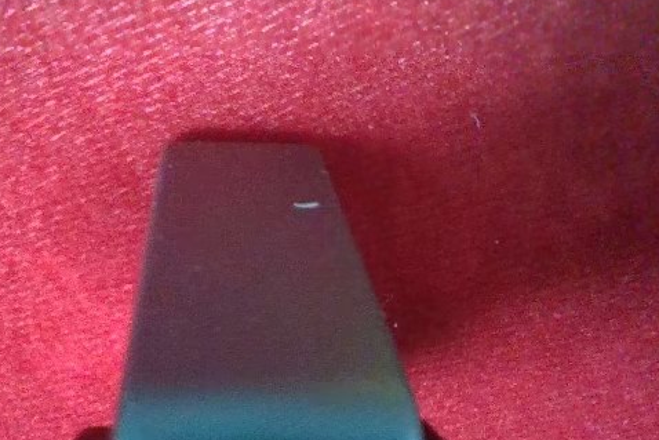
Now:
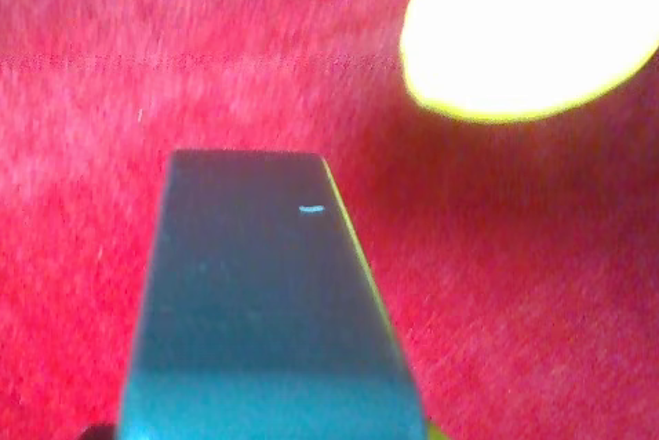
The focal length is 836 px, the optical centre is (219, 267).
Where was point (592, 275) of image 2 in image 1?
out of view
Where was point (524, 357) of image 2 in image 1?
[643, 328]
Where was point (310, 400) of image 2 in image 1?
moved
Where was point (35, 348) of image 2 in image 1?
out of view
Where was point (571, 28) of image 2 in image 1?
out of view
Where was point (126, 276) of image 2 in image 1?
out of view
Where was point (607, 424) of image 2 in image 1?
out of view
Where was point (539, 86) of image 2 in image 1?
out of view
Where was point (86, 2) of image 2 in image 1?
out of view
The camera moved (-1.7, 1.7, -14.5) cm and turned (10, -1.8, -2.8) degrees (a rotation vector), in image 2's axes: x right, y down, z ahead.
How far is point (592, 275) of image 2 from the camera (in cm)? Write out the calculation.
Match in image 1: out of view, so can't triangulate
Estimated depth ≈ 32.3 cm
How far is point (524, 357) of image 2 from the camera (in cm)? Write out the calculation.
Match in image 1: (643, 328)
Lens distortion: small
Without the rotation = (643, 328) rotated by (-10, 1.8, 2.8) degrees = (683, 503)
Shift in x = 683 − 524 = 159 px
Pixels from centre = 683 − 219 = 464 px
Depth = (focal length × move right − pixels from centre × move ahead) / shift = (836 × (-1.7) − 464 × (-14.5)) / 159 = (-1421.2 − (-6728)) / 159 = 5306.8 / 159 = 33.4 cm
